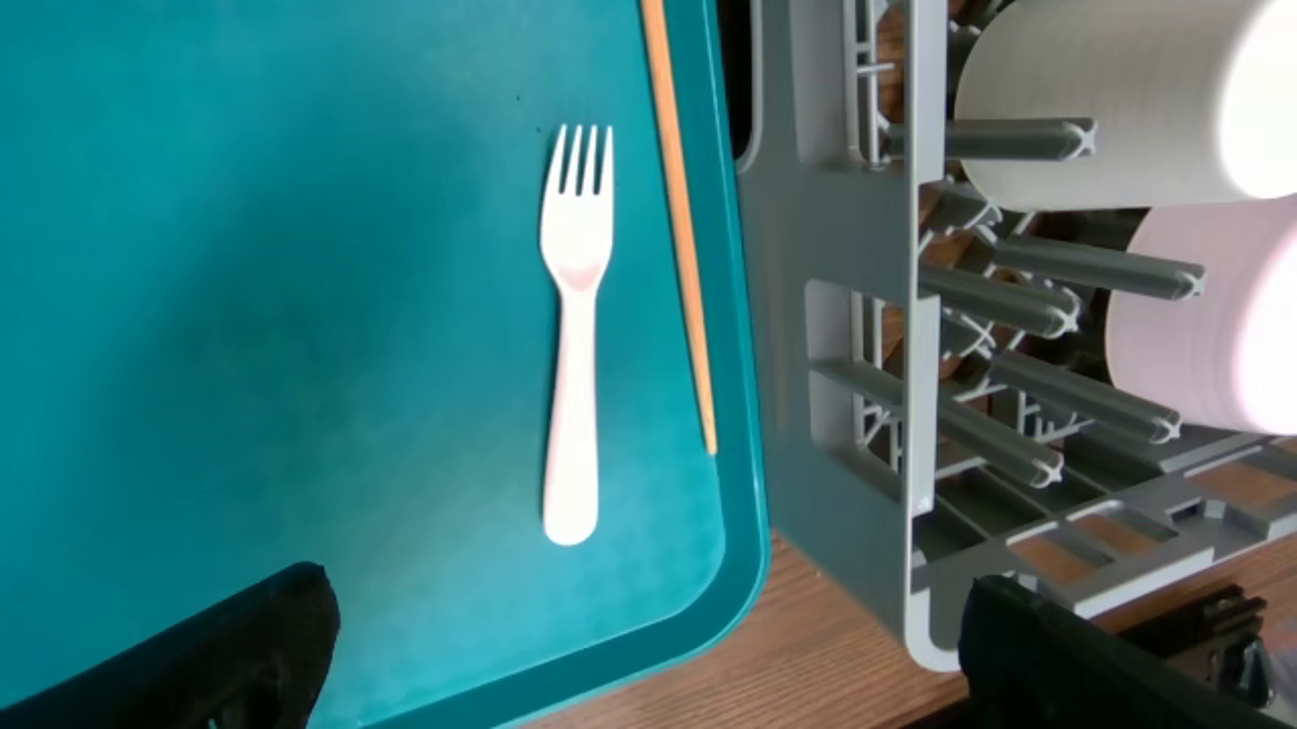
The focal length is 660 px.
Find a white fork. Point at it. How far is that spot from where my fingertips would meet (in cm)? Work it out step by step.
Where the fingertips would meet: at (643, 597), depth ~ 9.5 cm
White fork: at (578, 205), depth ~ 22.7 cm
Forward = object depth - fingertip depth = 22.7 - 9.5 = 13.2 cm
Right of the fingertips ~ -2.4 cm
Down from the fingertips ~ -8.9 cm
Straight-line distance = sqrt(forward**2 + right**2 + down**2) = sqrt(13.2**2 + (-2.4)**2 + (-8.9)**2) = 16.1 cm
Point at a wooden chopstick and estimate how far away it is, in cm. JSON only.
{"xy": [669, 144], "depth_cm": 23.2}
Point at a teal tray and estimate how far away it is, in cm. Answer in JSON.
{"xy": [280, 312], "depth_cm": 21.2}
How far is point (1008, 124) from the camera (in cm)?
20.1
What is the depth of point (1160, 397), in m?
0.261
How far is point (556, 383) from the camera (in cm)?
24.5
